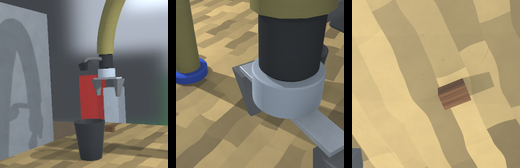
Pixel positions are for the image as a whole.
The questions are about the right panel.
Q: I need to know which of the point at (383, 122) and the point at (420, 47) is farther from the camera. Reply in plain English.
A: The point at (383, 122) lies farther out.
Q: the point at (419, 121) further than 41 cm from cam
Answer yes or no.
A: no
Q: How much is the distance from the block at (453, 94) to the point at (411, 122) (centimetres)? Roughly is fine. Reply in plain English.
A: Roughly 8 cm in a straight line.
